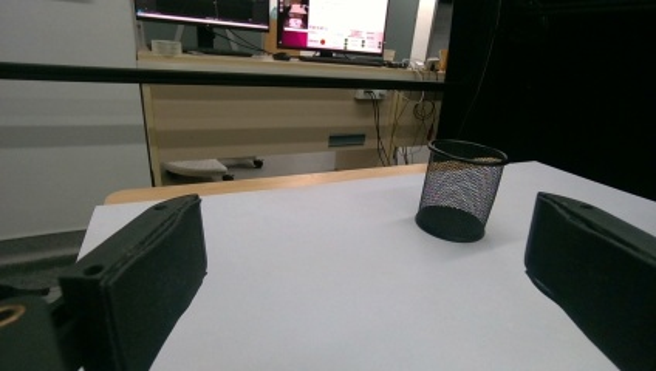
Where along the depth axis is pixel column 88, row 178, counting from the camera (m)? Tell me briefly. 1.3m, roughly.
how far is it pixel column 511, row 22 to pixel column 88, row 178
Answer in m. Tell me briefly. approx 1.8m
Which object lies further away from the lens, pixel column 469, row 311 or pixel column 155, row 31? Tell me briefly. Pixel column 155, row 31 is deeper.
